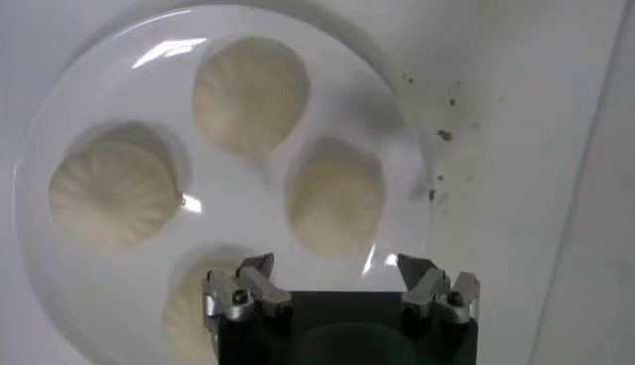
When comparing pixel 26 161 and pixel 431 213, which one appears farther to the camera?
pixel 431 213

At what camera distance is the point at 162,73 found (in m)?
0.24

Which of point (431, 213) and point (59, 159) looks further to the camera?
point (431, 213)

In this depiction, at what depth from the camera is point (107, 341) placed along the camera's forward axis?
0.887 feet

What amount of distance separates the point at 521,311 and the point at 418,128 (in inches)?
8.83

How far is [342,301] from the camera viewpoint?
15.9cm

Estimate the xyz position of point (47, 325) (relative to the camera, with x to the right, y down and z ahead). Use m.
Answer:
(-0.231, 0.119, 0.272)

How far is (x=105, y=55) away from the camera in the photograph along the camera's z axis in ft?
0.74

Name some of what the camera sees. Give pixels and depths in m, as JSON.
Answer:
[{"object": "plate", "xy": [213, 202], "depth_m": 0.270}]

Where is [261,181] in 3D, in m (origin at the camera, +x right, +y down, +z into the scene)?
(-0.050, -0.002, 0.272)

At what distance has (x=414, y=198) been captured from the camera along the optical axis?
11.08 inches

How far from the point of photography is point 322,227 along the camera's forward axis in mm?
285

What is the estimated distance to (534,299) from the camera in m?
0.33

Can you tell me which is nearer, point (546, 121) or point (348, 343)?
point (348, 343)

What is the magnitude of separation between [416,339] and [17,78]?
32.0 cm

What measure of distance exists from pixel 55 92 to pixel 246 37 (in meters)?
0.14

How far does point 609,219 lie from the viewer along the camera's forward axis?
1.021 ft
